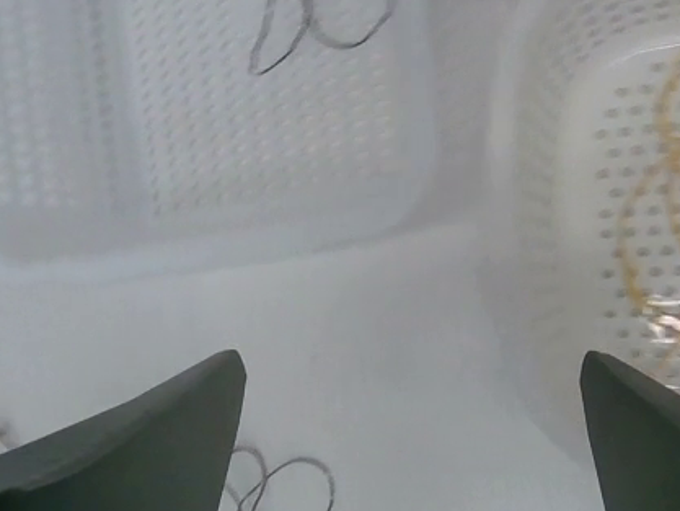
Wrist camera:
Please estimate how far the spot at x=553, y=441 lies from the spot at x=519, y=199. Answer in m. 0.145 m
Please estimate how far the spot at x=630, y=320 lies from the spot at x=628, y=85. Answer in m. 0.125 m
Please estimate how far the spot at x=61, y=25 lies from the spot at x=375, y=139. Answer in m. 0.212 m
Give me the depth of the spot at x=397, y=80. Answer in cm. 37.8 cm
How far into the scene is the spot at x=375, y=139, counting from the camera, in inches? 15.1 in
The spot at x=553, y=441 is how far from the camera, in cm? 33.5 cm
